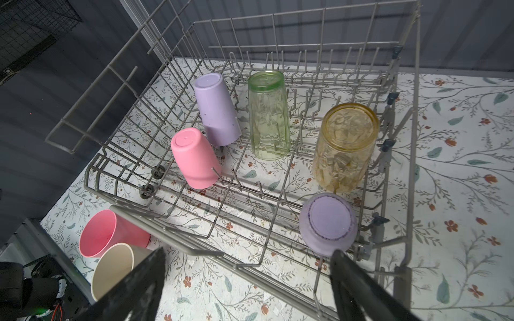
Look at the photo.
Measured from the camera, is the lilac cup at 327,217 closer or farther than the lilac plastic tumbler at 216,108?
Closer
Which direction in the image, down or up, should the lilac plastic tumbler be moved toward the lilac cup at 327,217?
Down
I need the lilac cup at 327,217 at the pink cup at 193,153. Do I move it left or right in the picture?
Left
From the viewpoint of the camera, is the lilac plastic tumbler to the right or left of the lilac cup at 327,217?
Left
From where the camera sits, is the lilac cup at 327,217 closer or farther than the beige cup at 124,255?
Closer
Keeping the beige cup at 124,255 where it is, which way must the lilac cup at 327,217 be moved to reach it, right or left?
Left
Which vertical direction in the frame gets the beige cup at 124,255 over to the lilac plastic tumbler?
Up
